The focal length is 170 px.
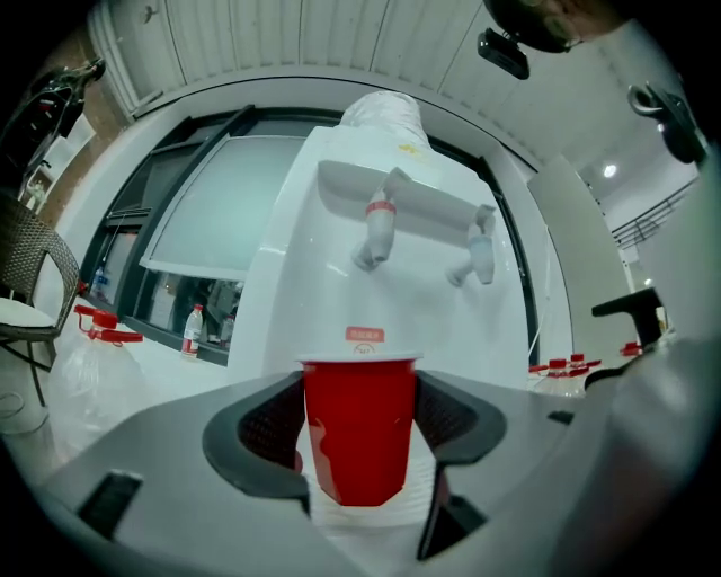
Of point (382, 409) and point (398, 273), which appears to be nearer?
point (382, 409)

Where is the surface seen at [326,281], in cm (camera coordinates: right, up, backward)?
(-3.0, 0.6, -15.3)

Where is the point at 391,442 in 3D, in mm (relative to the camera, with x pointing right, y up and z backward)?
(20, -94, -81)

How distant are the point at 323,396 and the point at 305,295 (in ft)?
0.274

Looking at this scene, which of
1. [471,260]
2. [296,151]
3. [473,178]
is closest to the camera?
[471,260]

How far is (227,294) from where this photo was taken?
76.4cm

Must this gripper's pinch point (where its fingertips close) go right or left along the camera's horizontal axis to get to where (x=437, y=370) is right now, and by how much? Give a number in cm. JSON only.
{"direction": "right", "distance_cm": 6.9}

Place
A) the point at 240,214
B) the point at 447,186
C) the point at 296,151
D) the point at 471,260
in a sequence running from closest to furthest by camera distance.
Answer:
1. the point at 471,260
2. the point at 447,186
3. the point at 240,214
4. the point at 296,151

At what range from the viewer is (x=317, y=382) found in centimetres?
8.5

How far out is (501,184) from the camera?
48.09 inches

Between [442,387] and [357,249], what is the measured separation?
135 mm

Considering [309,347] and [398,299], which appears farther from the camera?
[398,299]

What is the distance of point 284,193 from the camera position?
0.137 metres

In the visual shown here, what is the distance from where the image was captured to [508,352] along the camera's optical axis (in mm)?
154

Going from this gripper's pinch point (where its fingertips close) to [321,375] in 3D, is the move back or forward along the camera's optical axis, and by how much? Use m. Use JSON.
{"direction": "back", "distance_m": 0.026}

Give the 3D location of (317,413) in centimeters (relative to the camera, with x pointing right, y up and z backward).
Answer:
(-2.4, -7.2, -8.3)

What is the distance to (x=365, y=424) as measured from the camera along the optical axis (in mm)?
78

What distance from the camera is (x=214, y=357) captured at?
0.559 meters

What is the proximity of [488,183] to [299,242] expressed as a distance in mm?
2158

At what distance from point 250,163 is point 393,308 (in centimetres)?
142.9

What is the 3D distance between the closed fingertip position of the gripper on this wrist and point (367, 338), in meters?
0.037

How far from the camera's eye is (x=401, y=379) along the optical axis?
8.6cm

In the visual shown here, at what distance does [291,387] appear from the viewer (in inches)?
3.27

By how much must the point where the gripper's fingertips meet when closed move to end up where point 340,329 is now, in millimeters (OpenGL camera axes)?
(-23, 17, -33)

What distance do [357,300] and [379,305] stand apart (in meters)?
0.021

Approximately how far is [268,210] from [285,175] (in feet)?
1.013
